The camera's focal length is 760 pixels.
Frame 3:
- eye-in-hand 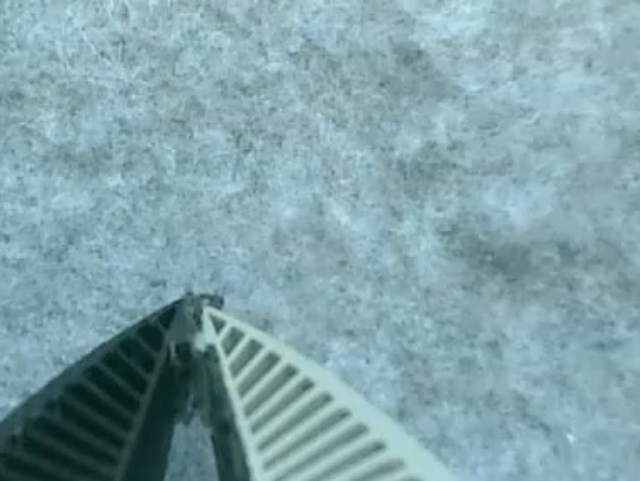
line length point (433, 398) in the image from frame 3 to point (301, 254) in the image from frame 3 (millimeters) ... 34
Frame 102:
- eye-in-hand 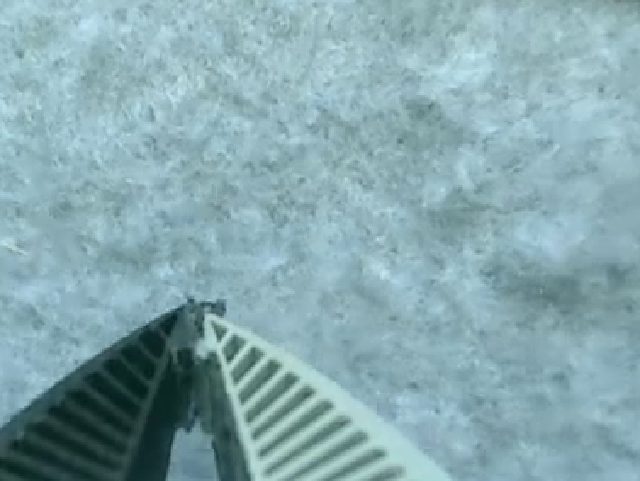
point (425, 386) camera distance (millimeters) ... 141
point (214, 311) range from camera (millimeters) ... 140
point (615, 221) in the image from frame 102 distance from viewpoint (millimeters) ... 143
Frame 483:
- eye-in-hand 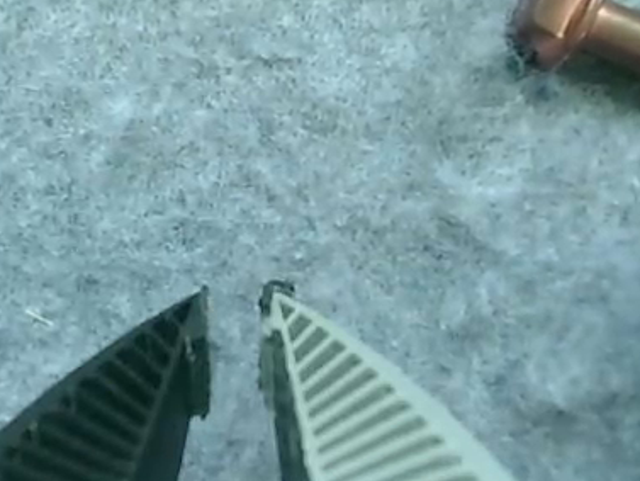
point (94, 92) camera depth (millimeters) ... 150
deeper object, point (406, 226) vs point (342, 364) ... point (406, 226)
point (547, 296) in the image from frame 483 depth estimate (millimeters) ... 153
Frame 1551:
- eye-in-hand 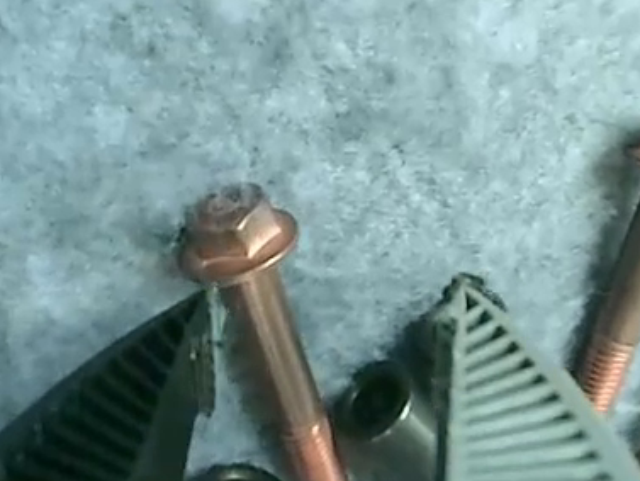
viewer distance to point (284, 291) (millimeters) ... 131
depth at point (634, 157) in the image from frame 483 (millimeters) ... 153
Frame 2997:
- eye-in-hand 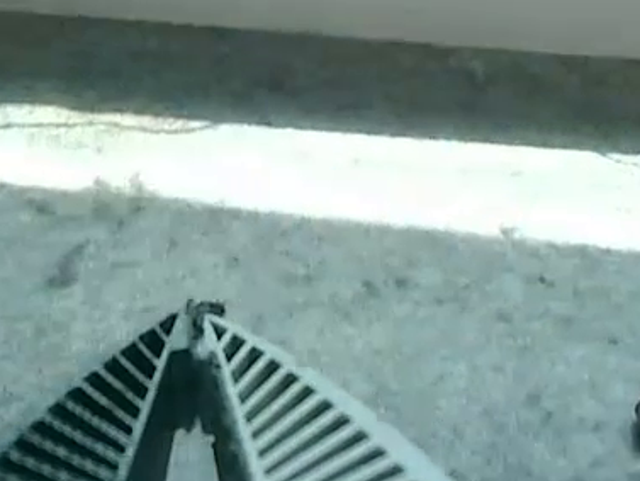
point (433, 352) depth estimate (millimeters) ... 289
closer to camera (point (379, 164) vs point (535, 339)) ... point (535, 339)
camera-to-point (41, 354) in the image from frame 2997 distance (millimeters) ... 264
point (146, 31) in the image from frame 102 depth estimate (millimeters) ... 152
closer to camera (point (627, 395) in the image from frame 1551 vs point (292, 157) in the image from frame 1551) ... point (292, 157) in the image from frame 1551
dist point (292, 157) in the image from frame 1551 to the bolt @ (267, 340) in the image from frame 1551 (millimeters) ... 32
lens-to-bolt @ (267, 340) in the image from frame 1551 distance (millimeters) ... 132
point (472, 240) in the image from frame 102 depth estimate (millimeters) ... 144
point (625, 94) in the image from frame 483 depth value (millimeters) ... 152
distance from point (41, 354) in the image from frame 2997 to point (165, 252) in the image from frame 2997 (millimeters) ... 68
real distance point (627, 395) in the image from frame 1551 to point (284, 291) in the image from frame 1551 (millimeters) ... 96
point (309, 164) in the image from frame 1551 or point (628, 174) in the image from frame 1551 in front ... point (309, 164) in the image from frame 1551
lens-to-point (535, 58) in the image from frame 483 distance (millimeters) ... 143
